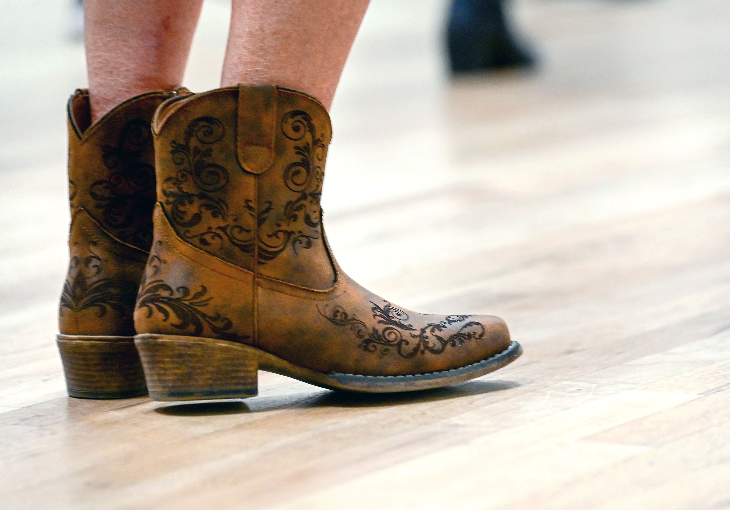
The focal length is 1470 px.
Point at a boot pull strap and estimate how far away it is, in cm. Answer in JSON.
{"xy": [256, 127], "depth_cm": 106.8}
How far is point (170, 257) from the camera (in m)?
1.078
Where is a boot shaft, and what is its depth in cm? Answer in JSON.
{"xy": [109, 214], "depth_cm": 114.0}
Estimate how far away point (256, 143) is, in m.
1.072
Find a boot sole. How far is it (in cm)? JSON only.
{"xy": [245, 360], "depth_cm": 108.3}
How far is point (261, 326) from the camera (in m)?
1.087
